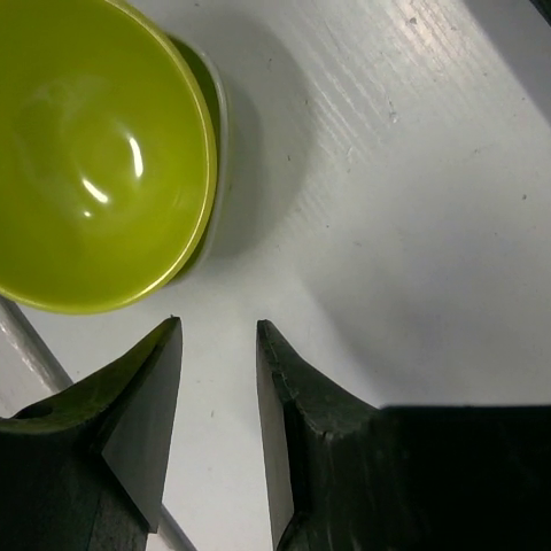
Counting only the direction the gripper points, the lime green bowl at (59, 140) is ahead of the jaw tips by 8.7 cm.
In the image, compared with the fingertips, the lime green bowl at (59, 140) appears higher.
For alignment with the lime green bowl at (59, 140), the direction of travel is left.
